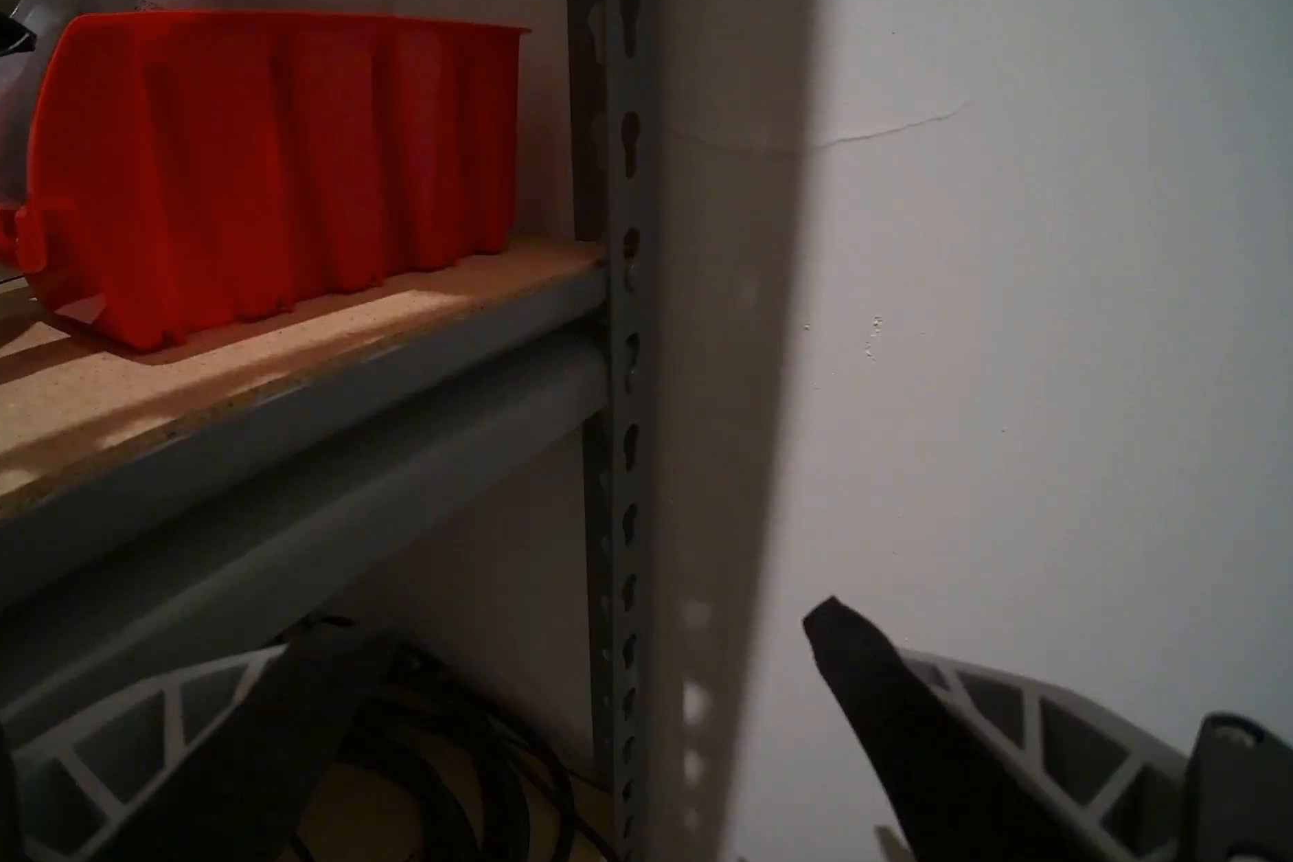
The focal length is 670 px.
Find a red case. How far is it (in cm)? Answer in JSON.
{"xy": [225, 163], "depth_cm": 15.3}
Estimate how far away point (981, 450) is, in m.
0.233
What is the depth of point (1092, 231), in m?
0.186
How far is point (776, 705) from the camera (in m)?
0.338
